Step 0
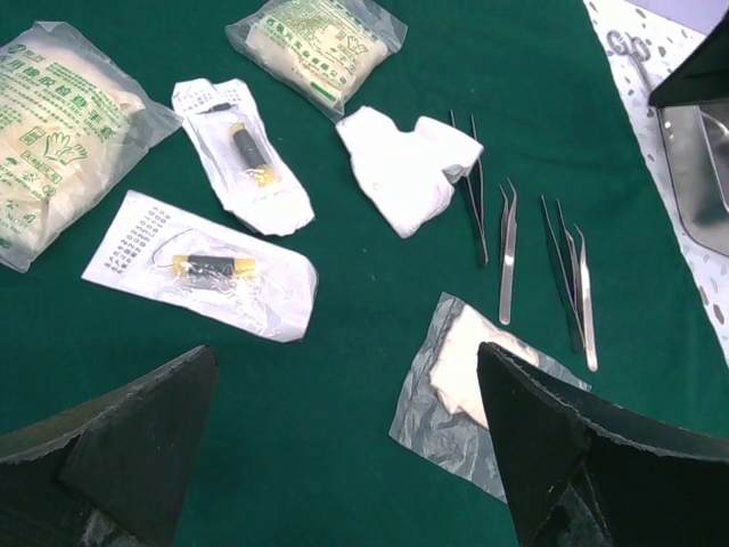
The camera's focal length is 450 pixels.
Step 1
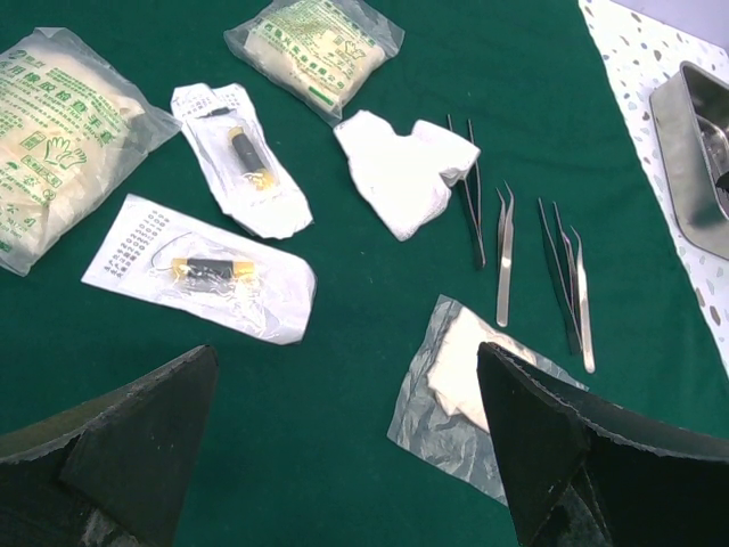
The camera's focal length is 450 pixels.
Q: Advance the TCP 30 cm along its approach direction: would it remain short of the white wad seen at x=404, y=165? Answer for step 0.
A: no
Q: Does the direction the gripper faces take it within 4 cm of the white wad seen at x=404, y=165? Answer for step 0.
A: no
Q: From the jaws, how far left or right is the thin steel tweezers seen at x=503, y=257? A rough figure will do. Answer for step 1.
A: right 11 cm
